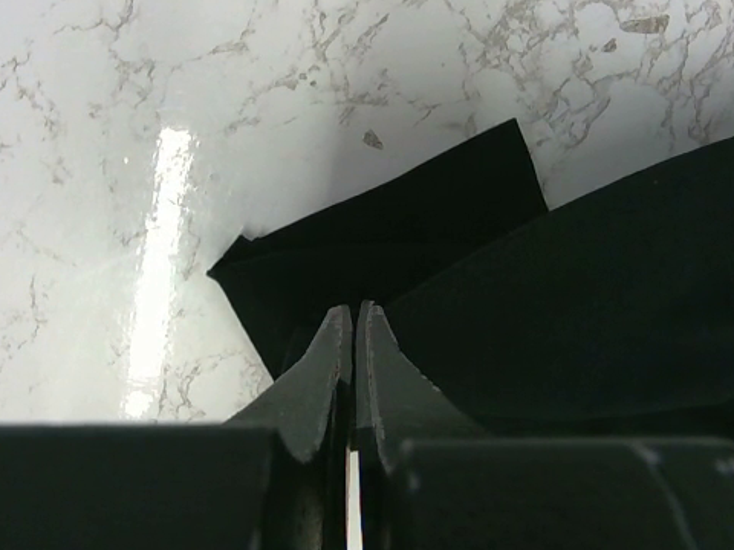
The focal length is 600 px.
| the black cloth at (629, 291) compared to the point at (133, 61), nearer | the point at (133, 61) |
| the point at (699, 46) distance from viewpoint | 29.7 cm |
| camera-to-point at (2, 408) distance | 28.1 cm |
